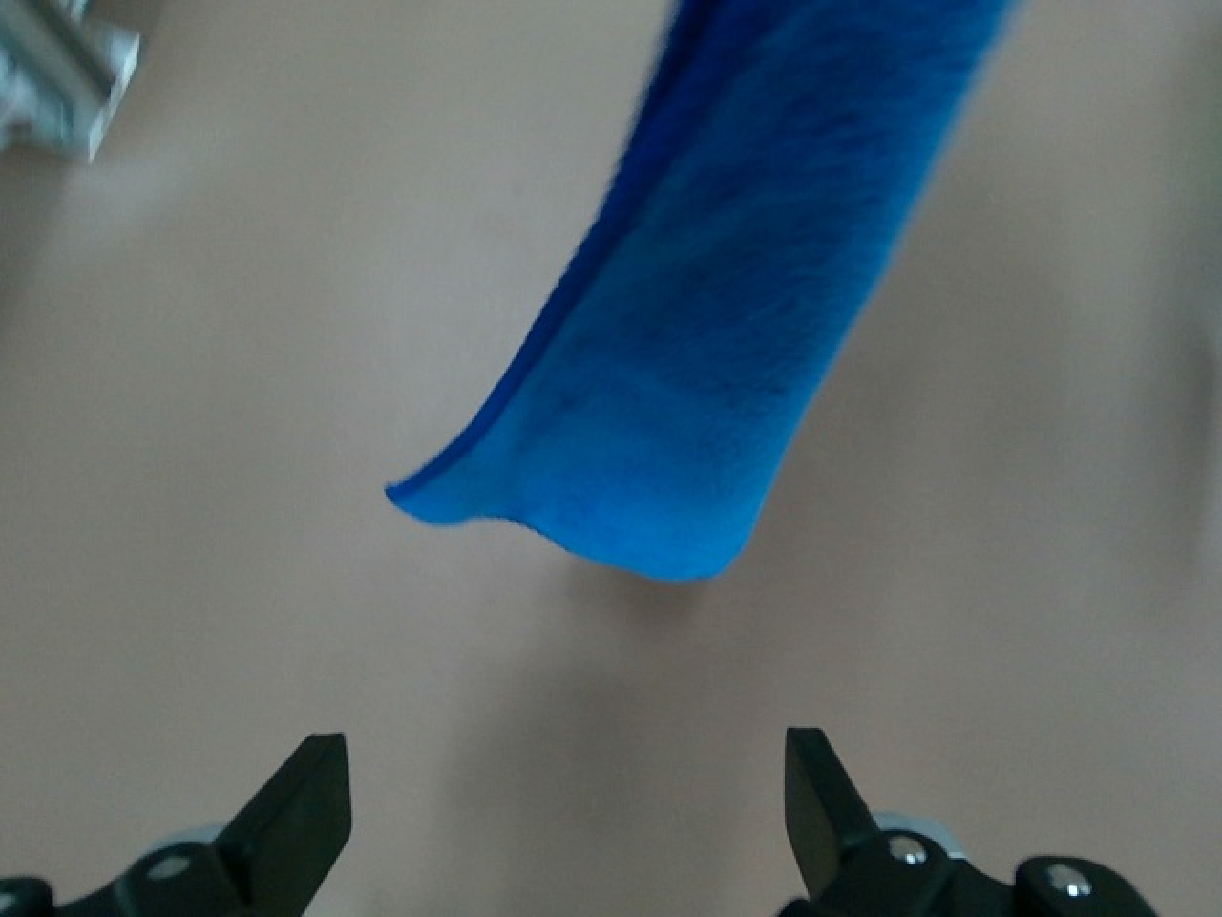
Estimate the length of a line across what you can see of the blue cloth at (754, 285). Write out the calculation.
Actual size: about 7.3 cm
Endpoints: (608, 197), (843, 338)
Apparent size = sqrt((843 - 608)^2 + (338 - 197)^2) = 274 px
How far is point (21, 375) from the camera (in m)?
0.445
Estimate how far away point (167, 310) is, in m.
0.466
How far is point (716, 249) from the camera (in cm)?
18.3
